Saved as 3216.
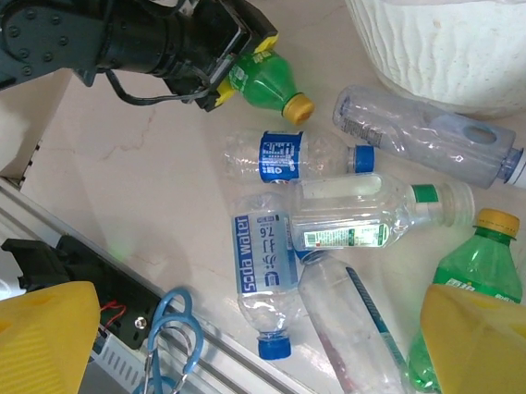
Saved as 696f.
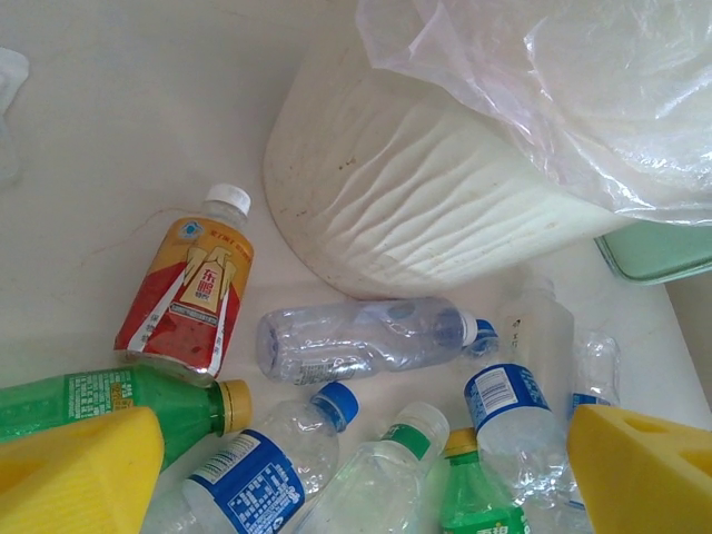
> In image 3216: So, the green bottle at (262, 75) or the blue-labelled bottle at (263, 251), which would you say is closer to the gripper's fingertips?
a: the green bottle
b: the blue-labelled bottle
b
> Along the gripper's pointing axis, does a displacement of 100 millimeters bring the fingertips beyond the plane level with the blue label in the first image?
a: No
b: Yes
a
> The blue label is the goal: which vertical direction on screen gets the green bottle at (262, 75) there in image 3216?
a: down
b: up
a
